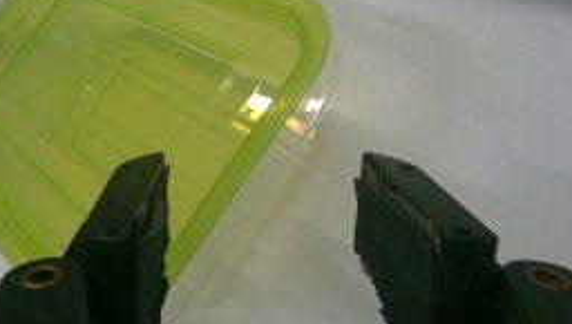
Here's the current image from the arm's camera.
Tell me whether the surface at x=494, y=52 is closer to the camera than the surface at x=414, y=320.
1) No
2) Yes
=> 1
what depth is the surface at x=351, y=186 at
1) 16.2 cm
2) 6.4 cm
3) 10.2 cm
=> 1
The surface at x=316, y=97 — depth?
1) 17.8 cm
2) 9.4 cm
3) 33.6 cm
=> 1
